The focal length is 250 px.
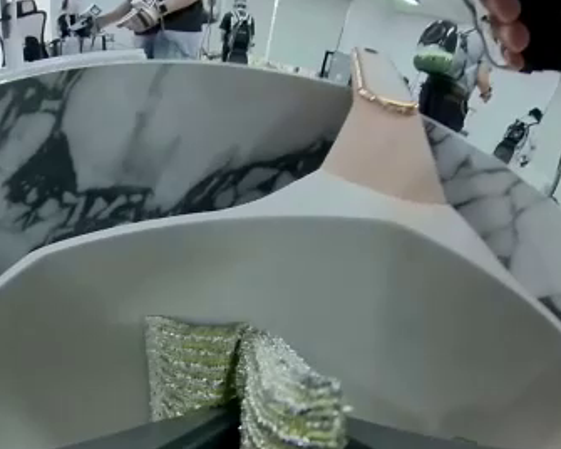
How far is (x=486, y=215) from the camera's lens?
0.118 m

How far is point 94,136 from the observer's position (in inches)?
4.85

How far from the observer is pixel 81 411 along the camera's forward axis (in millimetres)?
66

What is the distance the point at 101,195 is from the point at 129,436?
0.140 meters

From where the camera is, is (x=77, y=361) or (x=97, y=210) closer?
(x=77, y=361)

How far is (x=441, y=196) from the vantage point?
0.334 feet

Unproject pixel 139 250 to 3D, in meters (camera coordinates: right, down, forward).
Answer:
(-0.043, 0.007, 0.071)

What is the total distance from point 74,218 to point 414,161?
0.197 metres

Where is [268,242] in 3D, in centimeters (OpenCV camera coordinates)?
(-0.4, 0.5, 8.1)

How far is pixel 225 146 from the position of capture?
6.51 inches

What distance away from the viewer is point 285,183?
0.204 m

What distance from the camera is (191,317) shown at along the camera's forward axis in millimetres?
94

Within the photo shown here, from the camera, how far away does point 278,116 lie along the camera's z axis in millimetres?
168

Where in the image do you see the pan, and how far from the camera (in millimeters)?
[64, 361], 64 millimeters

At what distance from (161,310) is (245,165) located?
0.387 feet

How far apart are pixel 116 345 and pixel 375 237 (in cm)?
10.6

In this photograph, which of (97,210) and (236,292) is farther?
(97,210)

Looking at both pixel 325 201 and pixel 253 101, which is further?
pixel 253 101
